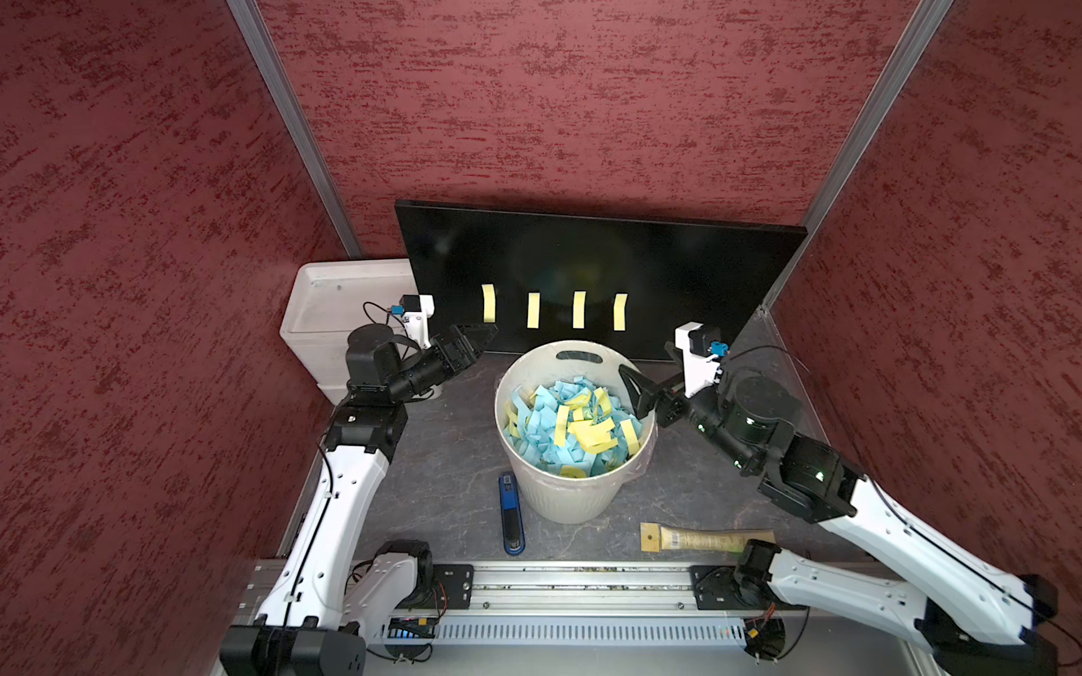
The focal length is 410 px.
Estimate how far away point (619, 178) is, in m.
0.968
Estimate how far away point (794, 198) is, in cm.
102.1
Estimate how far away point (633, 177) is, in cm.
96.7
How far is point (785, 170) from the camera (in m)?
0.959
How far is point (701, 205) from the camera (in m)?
1.025
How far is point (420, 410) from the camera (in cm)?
99.0
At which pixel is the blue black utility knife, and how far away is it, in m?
(509, 497), 0.830 m
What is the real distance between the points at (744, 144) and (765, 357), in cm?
54.4
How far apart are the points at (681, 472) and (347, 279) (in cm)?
86.5
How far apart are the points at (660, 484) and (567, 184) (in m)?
0.721
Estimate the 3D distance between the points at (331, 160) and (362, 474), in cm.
79.2
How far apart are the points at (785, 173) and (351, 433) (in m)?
1.048
